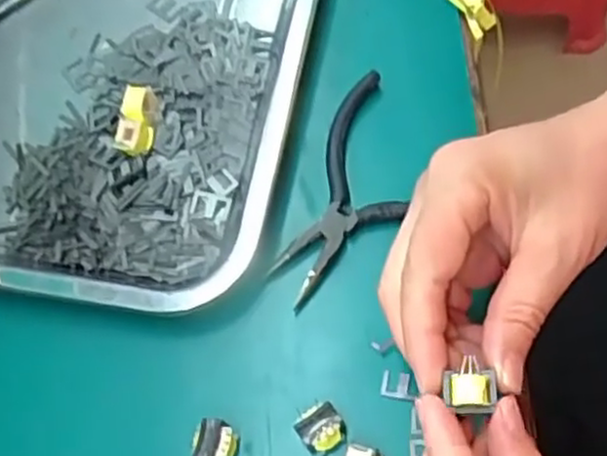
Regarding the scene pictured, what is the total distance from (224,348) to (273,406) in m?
0.04

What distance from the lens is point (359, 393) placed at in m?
0.32

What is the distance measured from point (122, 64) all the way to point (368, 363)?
204 millimetres

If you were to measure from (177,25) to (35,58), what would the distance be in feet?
0.26

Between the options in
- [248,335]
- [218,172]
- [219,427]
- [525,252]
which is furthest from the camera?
[218,172]

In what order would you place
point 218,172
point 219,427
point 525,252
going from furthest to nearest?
point 218,172, point 219,427, point 525,252

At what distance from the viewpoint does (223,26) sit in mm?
403

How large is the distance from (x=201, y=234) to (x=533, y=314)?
0.17 meters

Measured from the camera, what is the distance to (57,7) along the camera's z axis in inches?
16.90

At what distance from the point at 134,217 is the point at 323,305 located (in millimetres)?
102

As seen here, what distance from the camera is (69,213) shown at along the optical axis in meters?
0.36

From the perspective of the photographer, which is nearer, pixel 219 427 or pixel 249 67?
pixel 219 427

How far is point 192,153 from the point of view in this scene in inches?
14.66

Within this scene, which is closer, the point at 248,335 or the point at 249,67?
the point at 248,335

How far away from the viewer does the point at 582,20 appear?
3.893 ft

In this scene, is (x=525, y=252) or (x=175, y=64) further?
(x=175, y=64)

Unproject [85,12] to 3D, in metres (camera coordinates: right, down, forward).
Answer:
(-0.120, -0.116, 0.426)

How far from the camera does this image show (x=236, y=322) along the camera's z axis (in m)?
0.34

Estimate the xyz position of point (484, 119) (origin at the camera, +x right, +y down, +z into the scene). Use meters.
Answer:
(0.095, -0.055, 0.383)

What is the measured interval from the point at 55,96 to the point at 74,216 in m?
0.08

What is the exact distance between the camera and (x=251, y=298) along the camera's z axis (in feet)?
1.11

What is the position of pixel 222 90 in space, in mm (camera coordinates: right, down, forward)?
(-41, -69, 386)

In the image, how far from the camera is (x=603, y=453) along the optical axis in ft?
1.26
